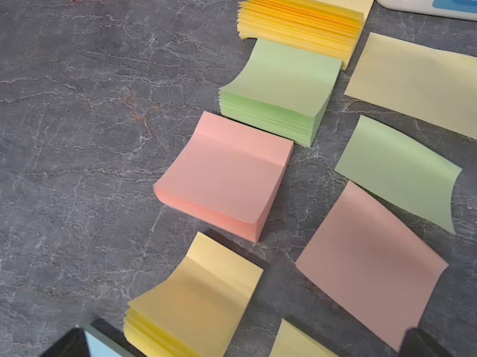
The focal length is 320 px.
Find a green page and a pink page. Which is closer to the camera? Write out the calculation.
Green page: at (386, 162), depth ~ 23.0 cm
Pink page: at (368, 261), depth ~ 20.7 cm
Comparison: 20.7 < 23.0
Answer: pink page
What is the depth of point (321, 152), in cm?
24.8
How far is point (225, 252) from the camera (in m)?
0.220
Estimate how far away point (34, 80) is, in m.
0.320
